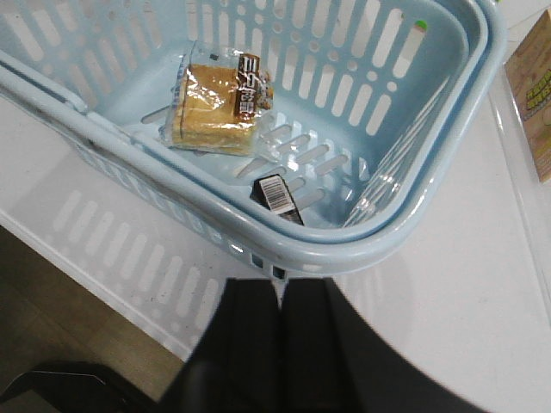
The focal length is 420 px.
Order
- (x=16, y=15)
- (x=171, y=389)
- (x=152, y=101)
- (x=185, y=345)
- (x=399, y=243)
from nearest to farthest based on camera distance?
(x=171, y=389)
(x=399, y=243)
(x=16, y=15)
(x=185, y=345)
(x=152, y=101)

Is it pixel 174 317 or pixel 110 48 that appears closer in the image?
pixel 174 317

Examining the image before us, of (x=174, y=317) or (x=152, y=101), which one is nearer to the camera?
(x=174, y=317)

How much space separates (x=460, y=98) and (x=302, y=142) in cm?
20.9

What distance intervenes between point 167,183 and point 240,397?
0.143 m

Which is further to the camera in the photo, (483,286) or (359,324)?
(483,286)

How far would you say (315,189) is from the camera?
1.342 feet

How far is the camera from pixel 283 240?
0.190 meters

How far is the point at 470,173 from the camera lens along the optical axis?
17.25 inches

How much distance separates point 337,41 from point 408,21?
65 mm

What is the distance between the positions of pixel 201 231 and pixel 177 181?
0.178 m

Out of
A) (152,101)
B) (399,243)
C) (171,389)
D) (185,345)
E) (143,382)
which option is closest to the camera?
(171,389)

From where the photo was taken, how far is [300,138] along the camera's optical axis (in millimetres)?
434

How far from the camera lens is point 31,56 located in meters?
0.323

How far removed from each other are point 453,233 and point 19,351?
1.085 meters

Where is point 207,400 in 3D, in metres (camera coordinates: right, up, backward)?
(-0.011, -0.033, -0.070)

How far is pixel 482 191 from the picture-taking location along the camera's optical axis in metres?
0.430

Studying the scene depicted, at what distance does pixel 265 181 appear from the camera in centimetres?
34.6

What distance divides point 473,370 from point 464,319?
0.041 m

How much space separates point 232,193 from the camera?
0.655 ft

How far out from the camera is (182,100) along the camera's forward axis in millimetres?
385

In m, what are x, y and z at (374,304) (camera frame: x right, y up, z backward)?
(0.089, -0.094, -0.373)

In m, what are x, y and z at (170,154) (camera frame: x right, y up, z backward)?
(-0.050, 0.021, -0.208)
